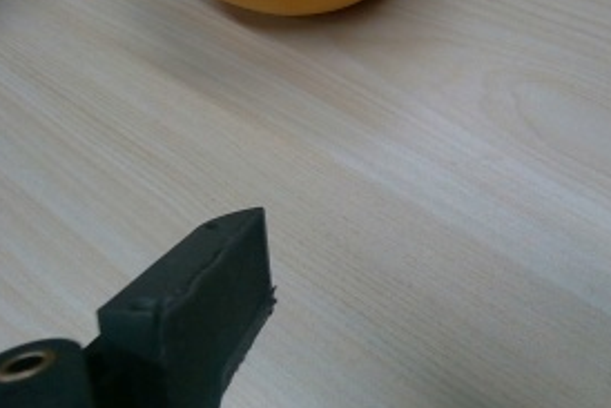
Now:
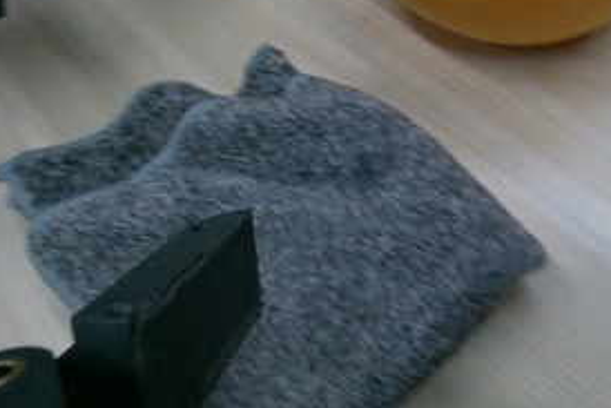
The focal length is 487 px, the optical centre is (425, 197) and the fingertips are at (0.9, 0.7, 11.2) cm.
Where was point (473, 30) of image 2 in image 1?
[258, 3]
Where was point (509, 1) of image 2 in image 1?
out of view
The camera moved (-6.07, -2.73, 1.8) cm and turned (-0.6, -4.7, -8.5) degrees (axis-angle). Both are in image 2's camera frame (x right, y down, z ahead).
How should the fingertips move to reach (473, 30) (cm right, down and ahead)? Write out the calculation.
Same point in image 1: (258, 3)
Lens distortion: small
Corrected for the turn = (258, 3) rotated by (0.6, 4.7, 8.5) degrees = (331, -18)
Parallax in x = 331 − 473 = -142 px
Pixels from centre = 331 − 425 = -94 px
Depth = (focal length × move right − pixels from centre × move ahead) ÷ parallax = (487 × (-6.07) − (-94) × 1.8) ÷ (-142) = (-2956.09 − (-169.2)) ÷ (-142) = -2786.89 ÷ (-142) = 19.6 cm
Right of the camera = (x − centre x) × depth ÷ focal length = (473 − 425) × 19.6 ÷ 487 = 1.9 cm
Down from the camera = (y − centre y) × depth ÷ focal length = (30 − 197) × 19.6 ÷ 487 = -6.7 cm
From the fingertips = (right, down, depth) − fingertips = (1.9, -6.7, 19.6) − (0.9, 0.7, 11.2) = (1.0, -7.4, 8.4) cm
Would closing now pinch that exact spot? no
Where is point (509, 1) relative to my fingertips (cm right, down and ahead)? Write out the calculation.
Same point in image 1: out of view, so can't triangulate
Depth by eye ≈ 17.5 cm
Right of the camera = (x − centre x) × depth ÷ focal length = (509 − 425) × 17.5 ÷ 487 = 3.0 cm
Down from the camera = (y − centre y) × depth ÷ focal length = (1 − 197) × 17.5 ÷ 487 = -7.0 cm
From the fingertips = (right, down, depth) − fingertips = (3.0, -7.0, 17.5) − (0.9, 0.7, 11.2) = (2.1, -7.7, 6.3) cm
Would closing now pinch that exact spot? no
